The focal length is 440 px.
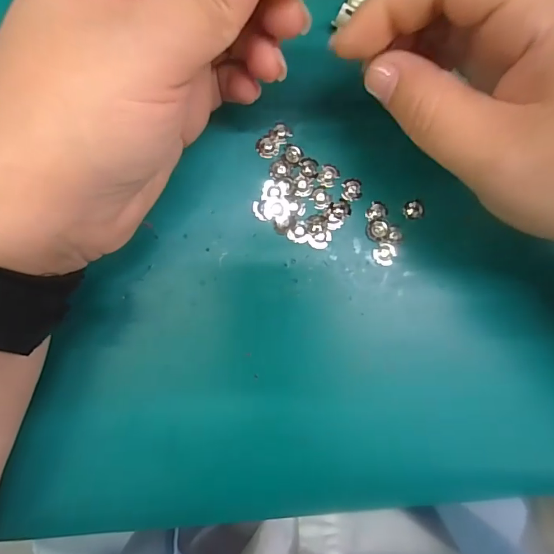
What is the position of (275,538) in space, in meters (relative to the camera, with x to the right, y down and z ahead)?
(-0.001, 0.152, 0.255)

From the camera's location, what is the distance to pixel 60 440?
0.19 metres

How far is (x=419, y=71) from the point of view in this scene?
14.2 centimetres

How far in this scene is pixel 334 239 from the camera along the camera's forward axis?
20.3 centimetres

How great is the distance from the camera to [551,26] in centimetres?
11.2

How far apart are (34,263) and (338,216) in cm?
12.6

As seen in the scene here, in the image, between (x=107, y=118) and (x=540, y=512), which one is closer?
(x=107, y=118)

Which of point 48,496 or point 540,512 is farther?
point 540,512

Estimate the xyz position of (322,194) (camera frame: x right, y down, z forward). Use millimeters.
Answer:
(21, -38, 203)

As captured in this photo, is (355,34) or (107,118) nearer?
(107,118)

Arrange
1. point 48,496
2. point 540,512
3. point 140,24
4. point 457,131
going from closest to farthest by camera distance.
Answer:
point 140,24 → point 457,131 → point 48,496 → point 540,512

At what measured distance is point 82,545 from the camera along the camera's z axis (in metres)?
0.38

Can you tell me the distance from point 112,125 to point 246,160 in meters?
0.09

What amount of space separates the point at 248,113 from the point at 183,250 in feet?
0.23

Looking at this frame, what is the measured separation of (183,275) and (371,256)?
8.6cm

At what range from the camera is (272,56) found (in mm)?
150

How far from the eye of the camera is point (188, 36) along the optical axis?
0.12 meters

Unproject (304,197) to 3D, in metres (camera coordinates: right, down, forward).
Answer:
(0.013, -0.037, 0.201)

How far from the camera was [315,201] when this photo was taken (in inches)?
7.96

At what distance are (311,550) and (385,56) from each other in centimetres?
25.9

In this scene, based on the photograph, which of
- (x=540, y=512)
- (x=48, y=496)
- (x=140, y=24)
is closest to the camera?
(x=140, y=24)

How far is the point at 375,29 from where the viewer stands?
141mm

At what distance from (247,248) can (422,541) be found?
0.20 m
